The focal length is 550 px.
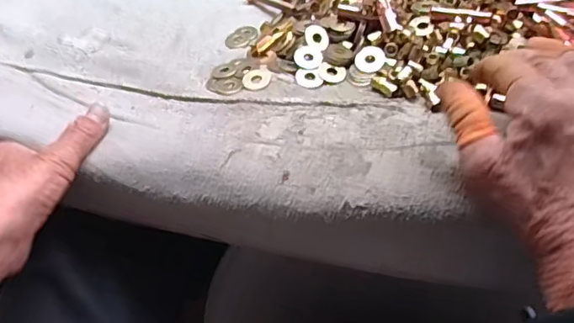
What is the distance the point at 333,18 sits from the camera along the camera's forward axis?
448 millimetres

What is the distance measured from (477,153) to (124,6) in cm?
37.5

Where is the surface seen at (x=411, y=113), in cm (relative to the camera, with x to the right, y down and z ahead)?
(8.6, -3.4, 38.1)

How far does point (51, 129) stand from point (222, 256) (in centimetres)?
19.6

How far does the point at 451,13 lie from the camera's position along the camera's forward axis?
0.41m

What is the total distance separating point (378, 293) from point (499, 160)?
46.0 cm

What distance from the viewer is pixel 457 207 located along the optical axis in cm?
32.6

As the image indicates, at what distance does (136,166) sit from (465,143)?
21.2 centimetres

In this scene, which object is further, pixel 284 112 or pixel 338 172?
pixel 284 112

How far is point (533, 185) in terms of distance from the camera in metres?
0.28

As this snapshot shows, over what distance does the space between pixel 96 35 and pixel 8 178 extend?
0.19 meters

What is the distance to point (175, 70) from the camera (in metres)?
0.44

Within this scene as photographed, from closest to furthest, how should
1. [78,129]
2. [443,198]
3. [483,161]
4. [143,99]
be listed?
1. [483,161]
2. [443,198]
3. [78,129]
4. [143,99]

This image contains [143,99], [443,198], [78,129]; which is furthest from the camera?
[143,99]

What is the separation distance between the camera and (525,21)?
0.40 meters

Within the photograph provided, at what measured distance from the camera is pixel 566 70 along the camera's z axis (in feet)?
0.98

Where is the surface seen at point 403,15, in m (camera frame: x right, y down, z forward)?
(0.092, -0.115, 0.432)

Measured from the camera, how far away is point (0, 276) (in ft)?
1.04

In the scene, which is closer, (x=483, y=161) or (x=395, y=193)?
(x=483, y=161)

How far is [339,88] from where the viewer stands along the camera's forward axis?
407mm

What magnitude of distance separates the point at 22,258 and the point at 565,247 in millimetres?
307

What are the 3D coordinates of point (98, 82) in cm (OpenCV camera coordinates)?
(-14.9, -6.2, 43.3)

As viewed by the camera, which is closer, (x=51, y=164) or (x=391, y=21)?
(x=51, y=164)
